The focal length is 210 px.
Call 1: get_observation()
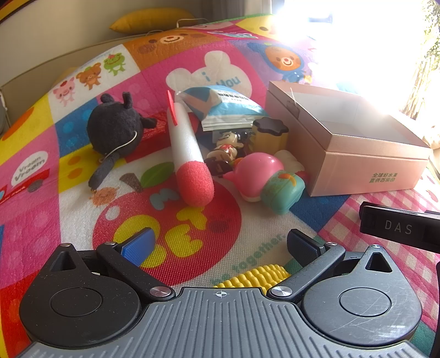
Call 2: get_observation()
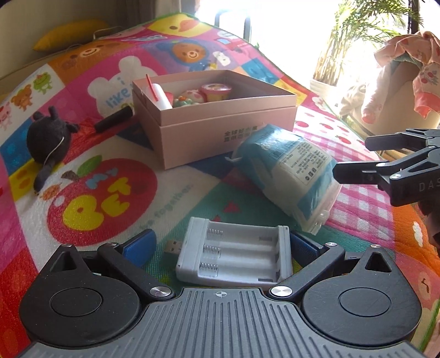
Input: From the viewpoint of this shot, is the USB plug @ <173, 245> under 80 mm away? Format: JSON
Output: {"result": false}
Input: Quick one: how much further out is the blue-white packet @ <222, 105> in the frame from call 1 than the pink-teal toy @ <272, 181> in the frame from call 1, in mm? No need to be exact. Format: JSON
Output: {"result_mm": 61}
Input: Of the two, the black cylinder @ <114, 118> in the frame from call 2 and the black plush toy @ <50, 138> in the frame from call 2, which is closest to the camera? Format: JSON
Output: {"result": "black plush toy"}
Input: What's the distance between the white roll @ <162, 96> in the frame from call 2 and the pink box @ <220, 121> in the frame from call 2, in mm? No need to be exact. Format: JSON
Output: {"result_mm": 121}
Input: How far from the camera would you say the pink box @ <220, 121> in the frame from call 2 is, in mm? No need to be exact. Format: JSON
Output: {"result_mm": 220}
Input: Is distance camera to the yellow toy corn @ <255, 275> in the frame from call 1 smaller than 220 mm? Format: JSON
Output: {"result": true}
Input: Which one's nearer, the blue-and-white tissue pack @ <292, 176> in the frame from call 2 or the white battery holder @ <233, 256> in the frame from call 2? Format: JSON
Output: {"result": "white battery holder"}
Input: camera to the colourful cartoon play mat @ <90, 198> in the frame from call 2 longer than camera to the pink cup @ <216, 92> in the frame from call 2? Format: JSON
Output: {"result": false}
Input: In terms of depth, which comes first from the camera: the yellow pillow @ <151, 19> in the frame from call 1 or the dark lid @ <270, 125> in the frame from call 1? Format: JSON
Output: {"result": "dark lid"}
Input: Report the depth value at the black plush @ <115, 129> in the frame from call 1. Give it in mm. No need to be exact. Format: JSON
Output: {"result_mm": 207}
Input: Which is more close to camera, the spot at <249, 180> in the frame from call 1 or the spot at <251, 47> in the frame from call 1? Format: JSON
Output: {"result": "spot at <249, 180> in the frame from call 1"}
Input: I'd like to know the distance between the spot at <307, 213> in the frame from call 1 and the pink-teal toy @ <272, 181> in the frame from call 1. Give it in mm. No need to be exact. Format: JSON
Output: {"result_mm": 48}
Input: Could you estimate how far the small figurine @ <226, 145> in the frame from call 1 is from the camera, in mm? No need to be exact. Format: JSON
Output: {"result_mm": 212}
